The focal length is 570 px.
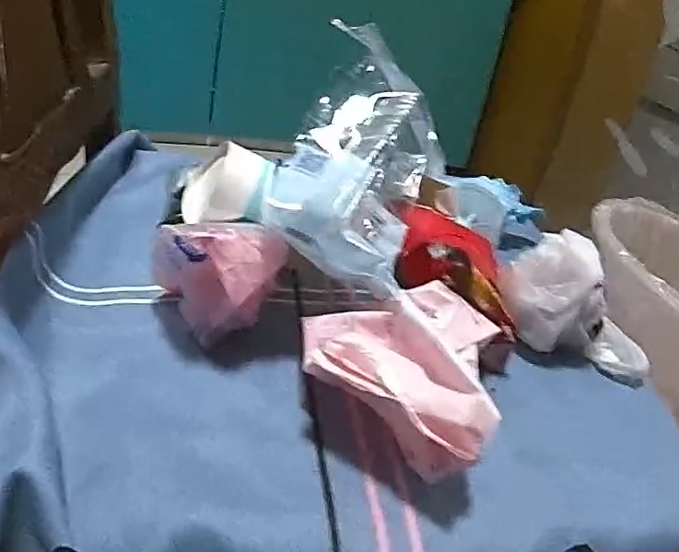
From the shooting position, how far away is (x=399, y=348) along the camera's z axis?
23.9cm

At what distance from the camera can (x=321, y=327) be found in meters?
0.27

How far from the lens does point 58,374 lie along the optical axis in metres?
0.26

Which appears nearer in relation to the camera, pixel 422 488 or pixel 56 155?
pixel 422 488

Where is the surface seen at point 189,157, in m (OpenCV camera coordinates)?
(-0.138, -0.115, 0.513)

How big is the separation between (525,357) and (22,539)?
29.3 cm

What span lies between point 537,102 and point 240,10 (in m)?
0.87

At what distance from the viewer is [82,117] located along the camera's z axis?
360 mm

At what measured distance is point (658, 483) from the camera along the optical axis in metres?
0.26

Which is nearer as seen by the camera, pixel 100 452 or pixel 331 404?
pixel 100 452

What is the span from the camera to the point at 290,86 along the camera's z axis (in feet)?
5.46

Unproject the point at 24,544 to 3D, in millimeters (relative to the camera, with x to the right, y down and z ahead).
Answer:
(-121, 96, 173)

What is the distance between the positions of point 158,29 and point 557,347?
1535mm

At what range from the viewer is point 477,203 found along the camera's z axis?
15.90 inches

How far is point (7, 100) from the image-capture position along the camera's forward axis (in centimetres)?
24.7

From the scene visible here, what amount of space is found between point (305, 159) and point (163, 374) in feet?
0.44

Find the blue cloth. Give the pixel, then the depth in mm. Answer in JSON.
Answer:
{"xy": [178, 484], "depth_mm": 214}

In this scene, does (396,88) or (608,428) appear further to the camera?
(396,88)
